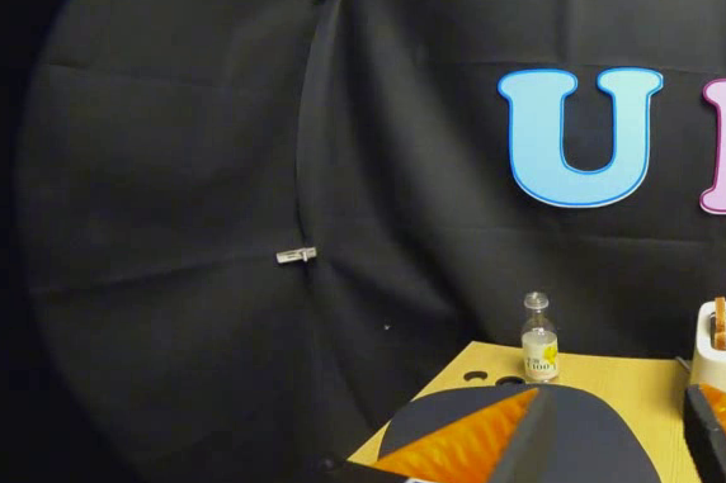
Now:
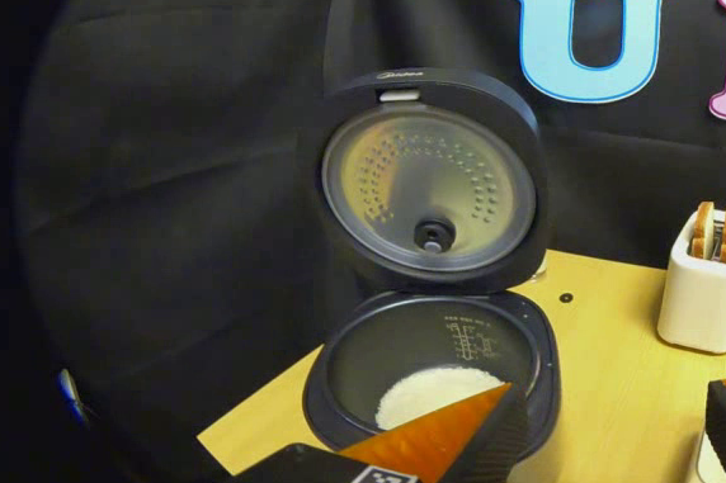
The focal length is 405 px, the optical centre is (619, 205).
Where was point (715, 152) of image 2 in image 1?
[708, 245]
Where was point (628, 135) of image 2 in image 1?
[625, 236]
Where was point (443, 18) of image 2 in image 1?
[427, 115]
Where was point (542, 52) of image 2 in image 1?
[533, 156]
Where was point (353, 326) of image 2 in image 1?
hidden
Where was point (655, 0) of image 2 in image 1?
[644, 98]
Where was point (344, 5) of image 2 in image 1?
[319, 93]
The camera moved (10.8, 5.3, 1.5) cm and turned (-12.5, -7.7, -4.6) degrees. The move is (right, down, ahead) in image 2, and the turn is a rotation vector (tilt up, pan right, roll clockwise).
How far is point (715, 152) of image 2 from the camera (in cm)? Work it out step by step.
In image 1: (708, 245)
Lens distortion: too large to triangulate
Depth by eye ≈ 79.8 cm
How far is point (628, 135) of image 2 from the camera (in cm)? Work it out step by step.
In image 1: (625, 236)
Lens distortion: too large to triangulate
Depth by eye ≈ 81.2 cm
